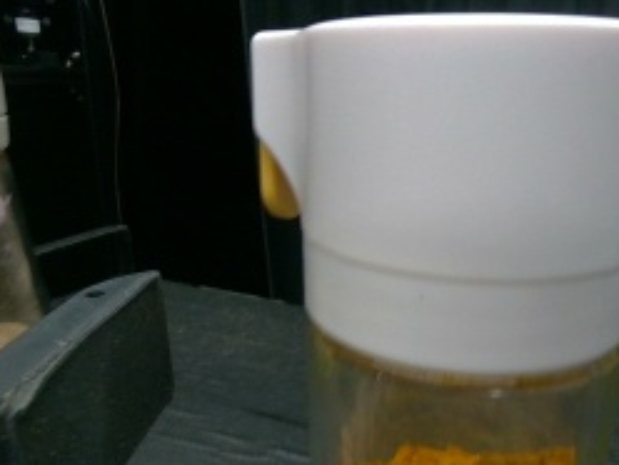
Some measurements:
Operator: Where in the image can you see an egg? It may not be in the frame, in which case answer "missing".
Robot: missing
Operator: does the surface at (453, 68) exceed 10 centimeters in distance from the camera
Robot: no
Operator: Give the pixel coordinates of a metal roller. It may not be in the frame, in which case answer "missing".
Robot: missing
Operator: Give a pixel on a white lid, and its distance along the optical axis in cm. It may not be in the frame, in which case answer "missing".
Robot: (463, 263), 7 centimeters
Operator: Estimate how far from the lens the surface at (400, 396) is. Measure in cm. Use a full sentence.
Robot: The distance between the lens and the surface at (400, 396) is 8 centimeters.
